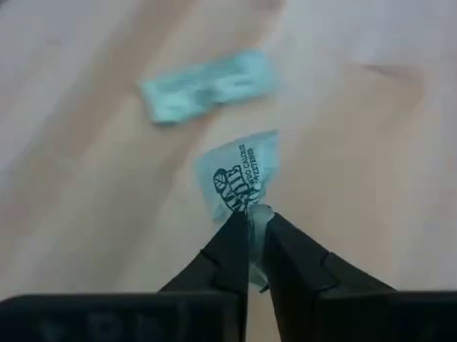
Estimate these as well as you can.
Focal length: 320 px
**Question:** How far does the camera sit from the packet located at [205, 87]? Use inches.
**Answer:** 6.1 inches

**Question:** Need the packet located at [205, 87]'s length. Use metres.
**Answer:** 0.065 metres

